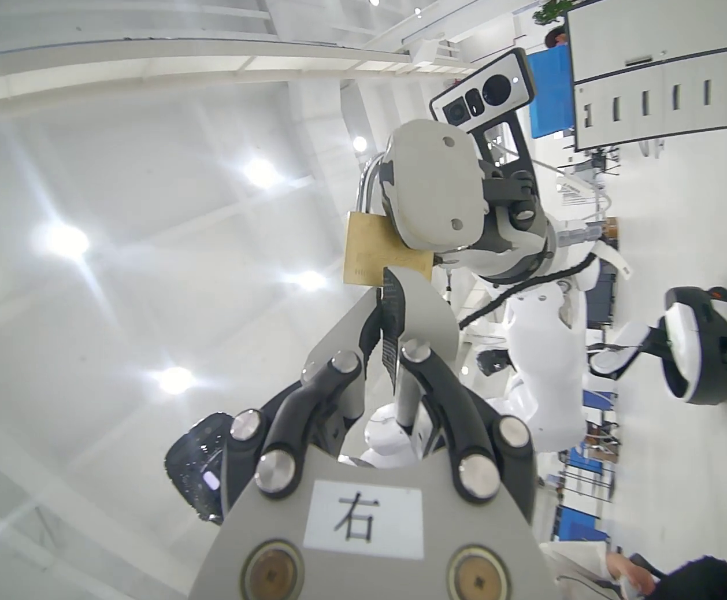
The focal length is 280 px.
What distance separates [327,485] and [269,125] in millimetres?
4015

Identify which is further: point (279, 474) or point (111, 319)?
point (111, 319)

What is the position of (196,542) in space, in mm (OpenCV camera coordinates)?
(-1674, 2436, 2663)

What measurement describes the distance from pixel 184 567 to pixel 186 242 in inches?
121.82

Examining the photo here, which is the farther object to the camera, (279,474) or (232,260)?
(232,260)

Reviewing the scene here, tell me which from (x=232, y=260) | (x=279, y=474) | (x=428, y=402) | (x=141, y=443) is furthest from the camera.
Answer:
(x=232, y=260)

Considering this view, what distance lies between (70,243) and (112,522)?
215.5 cm

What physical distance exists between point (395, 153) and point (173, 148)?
332.4 centimetres

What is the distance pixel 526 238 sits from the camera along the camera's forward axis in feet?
0.545

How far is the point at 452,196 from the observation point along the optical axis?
0.391ft

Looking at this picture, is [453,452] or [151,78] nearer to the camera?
[453,452]

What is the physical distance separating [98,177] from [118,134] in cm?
44.0

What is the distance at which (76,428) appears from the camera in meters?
2.013

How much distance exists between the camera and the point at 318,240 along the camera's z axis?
3858 mm

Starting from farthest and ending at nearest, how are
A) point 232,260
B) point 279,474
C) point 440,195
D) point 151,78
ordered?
point 232,260 > point 151,78 > point 440,195 > point 279,474

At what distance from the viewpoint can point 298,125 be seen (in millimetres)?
3338

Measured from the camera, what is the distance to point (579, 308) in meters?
0.315

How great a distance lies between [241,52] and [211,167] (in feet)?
3.614

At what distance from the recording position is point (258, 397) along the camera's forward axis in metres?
3.084

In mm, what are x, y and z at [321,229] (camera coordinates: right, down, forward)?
(-578, -1022, 3893)

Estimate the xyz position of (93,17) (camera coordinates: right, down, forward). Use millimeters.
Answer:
(-2171, -2244, 1748)

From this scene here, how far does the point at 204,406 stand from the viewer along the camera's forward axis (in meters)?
2.655

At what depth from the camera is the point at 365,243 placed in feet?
0.414
